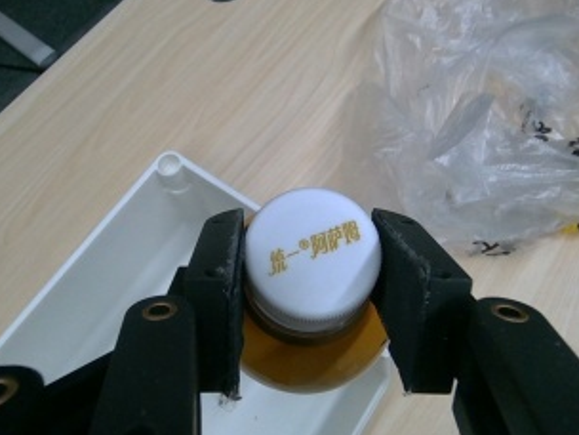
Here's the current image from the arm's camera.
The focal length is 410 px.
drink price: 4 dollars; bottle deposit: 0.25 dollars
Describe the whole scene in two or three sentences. A black gripper holds a bottle with a white cap printed with gold Chinese characters, seen from above. Below it is a white rectangular tray on a light wood-grain table. A crumpled clear plastic bag with some dark printing lies at the upper right.
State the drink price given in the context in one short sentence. The drink price is 4 dollars.
Find the depth of the spot at x=520, y=42. Report lengths in cm. Its depth is about 38.9cm.
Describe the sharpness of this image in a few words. Slightly soft and a little grainy.
Which has the larger depth value, the spot at x=46, y=248 or the spot at x=391, y=241? The spot at x=46, y=248 is more distant.
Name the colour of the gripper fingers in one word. Black
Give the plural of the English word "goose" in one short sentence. The plural of "goose" is "geese".
